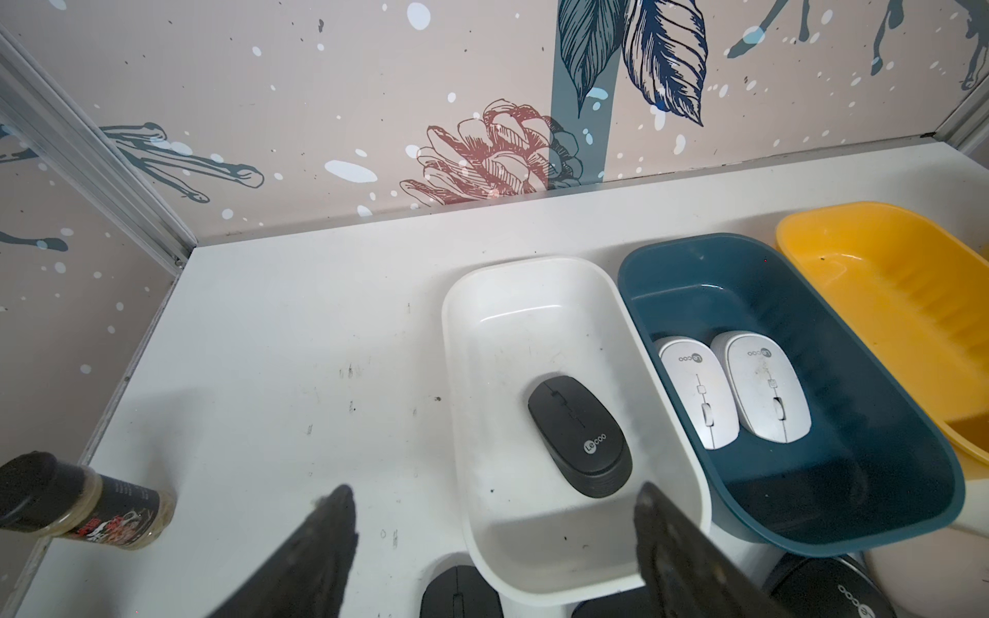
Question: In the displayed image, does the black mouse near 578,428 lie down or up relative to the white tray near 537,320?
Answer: down

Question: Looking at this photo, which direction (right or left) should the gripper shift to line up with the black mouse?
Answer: right

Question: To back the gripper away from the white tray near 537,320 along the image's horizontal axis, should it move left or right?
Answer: left

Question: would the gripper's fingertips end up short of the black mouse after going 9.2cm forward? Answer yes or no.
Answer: yes

